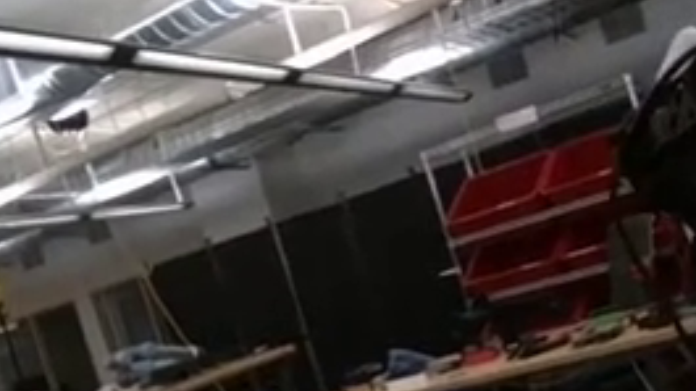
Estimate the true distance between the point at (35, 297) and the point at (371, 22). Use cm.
248 centimeters
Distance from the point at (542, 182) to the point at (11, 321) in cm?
323 centimeters
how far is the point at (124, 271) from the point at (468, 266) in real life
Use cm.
234 centimeters
